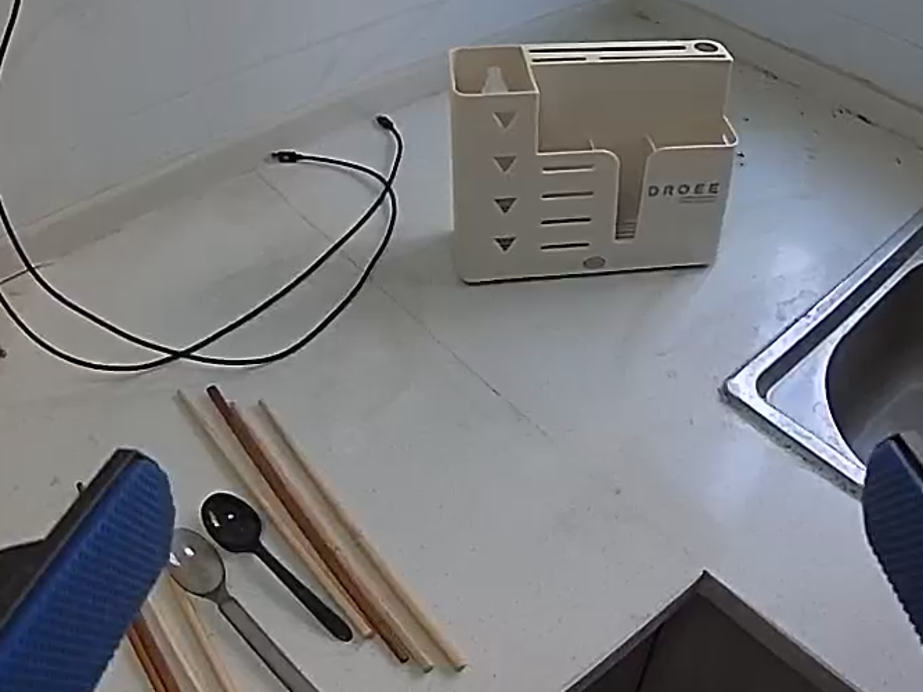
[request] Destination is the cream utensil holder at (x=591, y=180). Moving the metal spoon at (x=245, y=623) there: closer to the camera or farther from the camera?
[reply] Farther.
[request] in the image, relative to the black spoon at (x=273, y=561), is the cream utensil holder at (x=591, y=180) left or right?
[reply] Right.
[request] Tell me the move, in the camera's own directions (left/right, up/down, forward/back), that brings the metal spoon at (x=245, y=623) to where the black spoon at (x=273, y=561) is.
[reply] 0.010 m right, 0.028 m up, 0.032 m forward.
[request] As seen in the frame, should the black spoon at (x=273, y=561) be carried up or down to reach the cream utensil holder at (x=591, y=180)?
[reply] Up.
